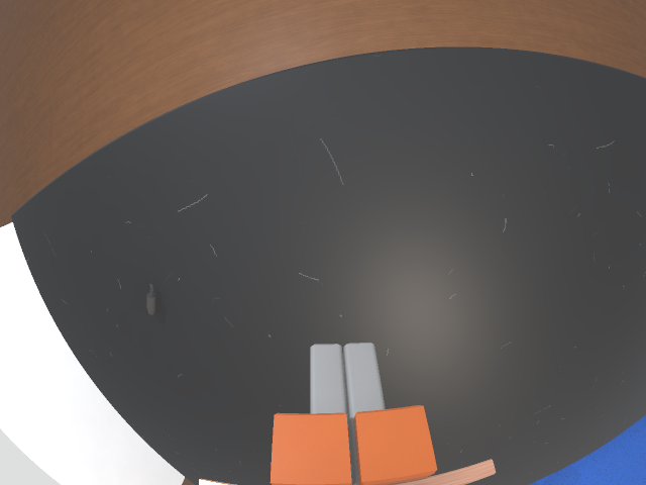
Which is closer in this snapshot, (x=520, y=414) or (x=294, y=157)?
(x=294, y=157)

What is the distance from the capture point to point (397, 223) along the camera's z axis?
0.19 m

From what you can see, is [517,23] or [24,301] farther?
[517,23]

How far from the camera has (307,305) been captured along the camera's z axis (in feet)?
0.71

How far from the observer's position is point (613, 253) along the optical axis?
0.17 m

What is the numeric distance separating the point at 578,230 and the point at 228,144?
0.981 ft

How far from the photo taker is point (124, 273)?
22.6cm

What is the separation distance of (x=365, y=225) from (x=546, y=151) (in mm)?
156

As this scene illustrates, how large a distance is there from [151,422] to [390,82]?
564 mm

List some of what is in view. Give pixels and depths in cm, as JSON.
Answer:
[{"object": "plug", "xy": [151, 300], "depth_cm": 22.4}]

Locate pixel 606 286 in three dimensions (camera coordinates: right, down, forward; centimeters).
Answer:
(31.1, 4.8, 18.7)

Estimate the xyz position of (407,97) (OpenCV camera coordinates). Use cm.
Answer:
(5.4, -9.3, 15.6)

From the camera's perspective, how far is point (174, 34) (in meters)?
0.74

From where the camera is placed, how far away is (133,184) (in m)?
0.19

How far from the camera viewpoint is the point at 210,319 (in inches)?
9.17

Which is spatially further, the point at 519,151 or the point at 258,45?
the point at 258,45

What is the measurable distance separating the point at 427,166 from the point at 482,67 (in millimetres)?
85

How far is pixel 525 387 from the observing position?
0.24m
